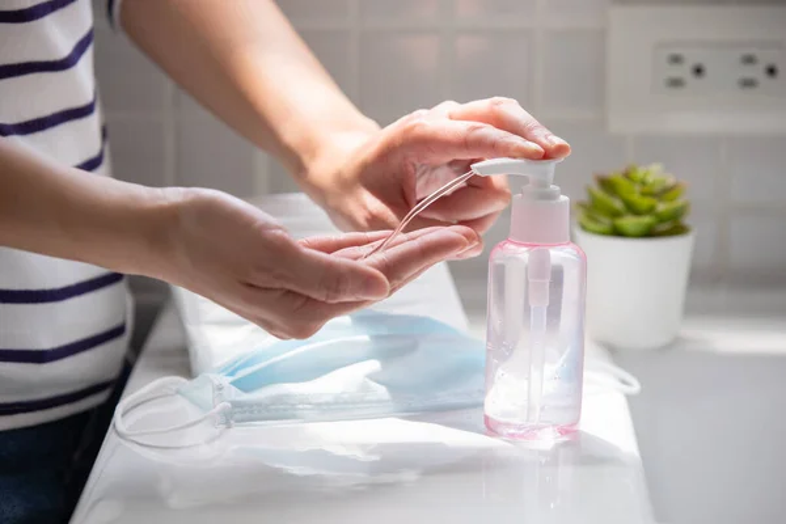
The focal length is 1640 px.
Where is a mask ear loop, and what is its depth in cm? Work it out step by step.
Position in the image: (147, 398)
Endpoints: (113, 417), (231, 409)
Apparent span = sqrt((231 - 113)^2 + (417 - 409)^2) = 118 px
Physical span ≈ 6.3 cm
Distance from the camera = focal length * physical span / apparent span = 1640 * 6.3 / 118 = 87.6 cm
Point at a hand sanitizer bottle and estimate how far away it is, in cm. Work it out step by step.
Position in the image: (533, 313)
Endpoints: (533, 161), (533, 436)
Apparent span = 436 - 161 = 275 px
Physical span ≈ 14.3 cm
Distance from the camera = focal length * physical span / apparent span = 1640 * 14.3 / 275 = 85.3 cm
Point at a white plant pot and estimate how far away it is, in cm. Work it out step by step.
Position in the image: (636, 288)
Endpoints: (630, 349), (639, 239)
Apparent span = sqrt((639 - 630)^2 + (349 - 239)^2) = 110 px
Physical span ≈ 7.0 cm
Distance from the camera = focal length * physical span / apparent span = 1640 * 7.0 / 110 = 104.4 cm
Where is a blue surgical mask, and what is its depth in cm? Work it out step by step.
Position in the image: (338, 376)
Endpoints: (118, 404), (625, 372)
Apparent span = sqrt((625 - 118)^2 + (404 - 372)^2) = 508 px
Physical span ≈ 27.4 cm
Distance from the camera = focal length * physical span / apparent span = 1640 * 27.4 / 508 = 88.5 cm
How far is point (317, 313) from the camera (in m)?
0.781
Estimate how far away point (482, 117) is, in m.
0.882
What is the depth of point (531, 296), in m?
0.844
